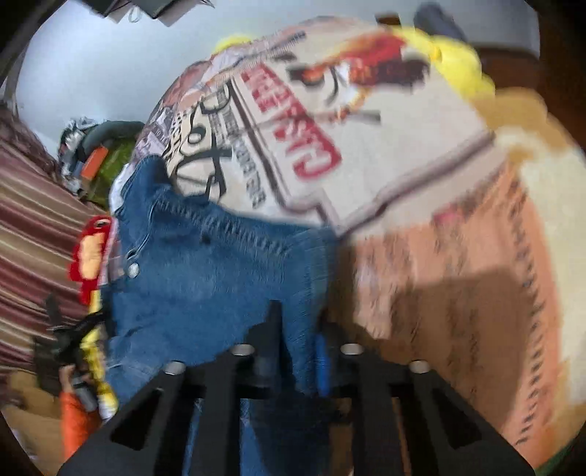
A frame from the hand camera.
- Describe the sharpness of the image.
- Soft and somewhat blurry
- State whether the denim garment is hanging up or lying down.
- The denim garment is lying down on the printed fabric.
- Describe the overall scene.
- A piece of blue denim clothing lies on a colourful printed fabric that looks like bedding, with lettering and cartoon-like patterns. Dark gripper jaws reach in from the bottom edge over the denim. Striped fabric and some assorted items are visible at the left.
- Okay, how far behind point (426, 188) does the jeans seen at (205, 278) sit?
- about 4.7 centimeters
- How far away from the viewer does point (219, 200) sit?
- about 18.8 centimeters
